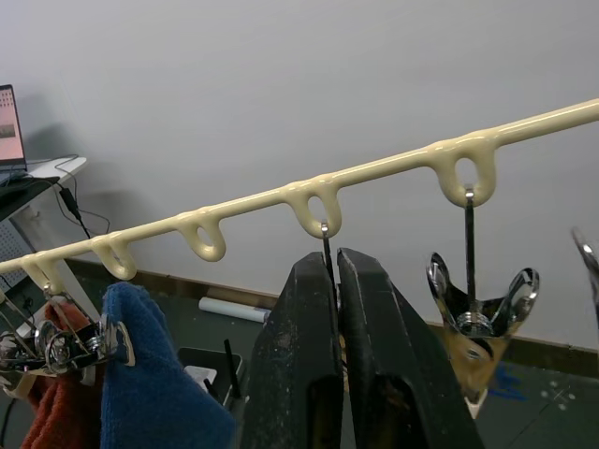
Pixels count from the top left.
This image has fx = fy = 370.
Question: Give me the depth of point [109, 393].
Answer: Approx. 15.1 centimetres.

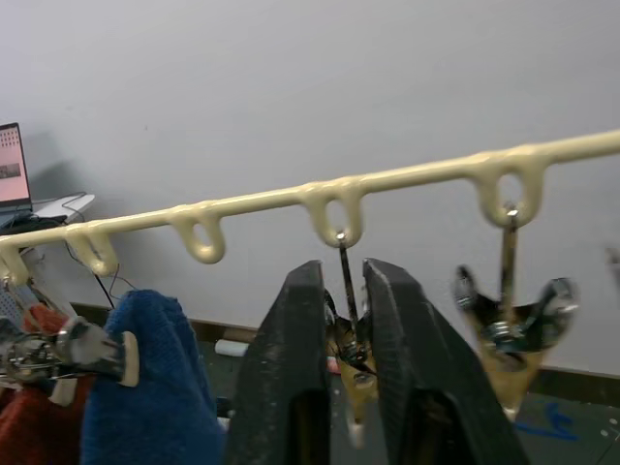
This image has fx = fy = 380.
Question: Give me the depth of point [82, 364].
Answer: Approx. 14.4 centimetres.

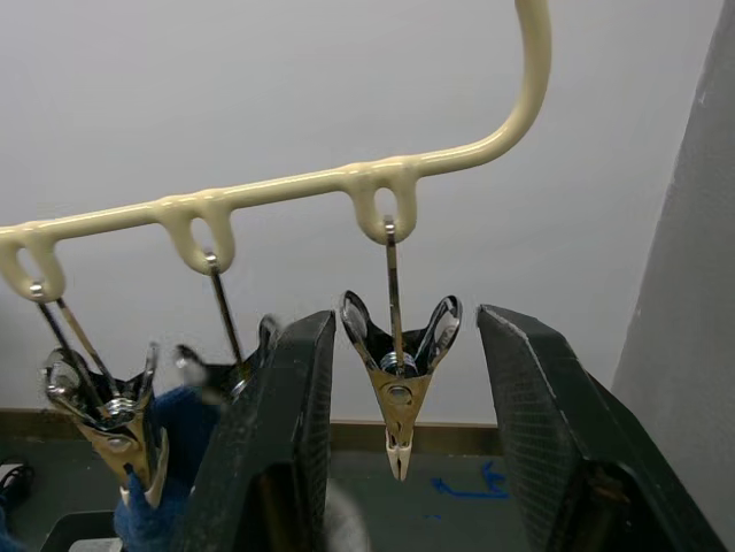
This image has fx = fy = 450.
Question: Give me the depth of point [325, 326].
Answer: Approx. 9.0 centimetres.

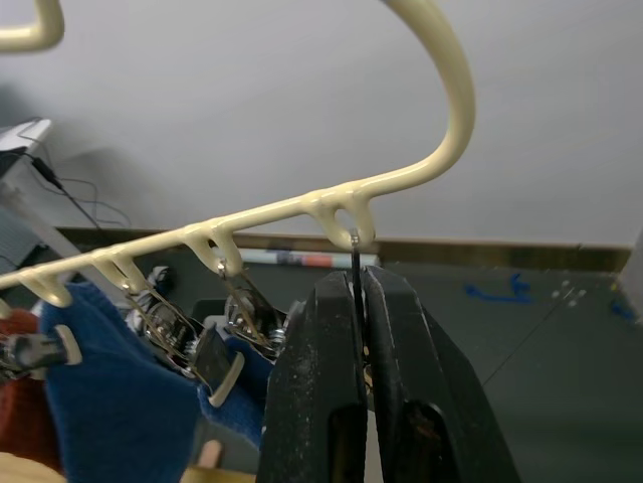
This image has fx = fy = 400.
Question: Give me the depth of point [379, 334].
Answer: Approx. 7.3 centimetres.

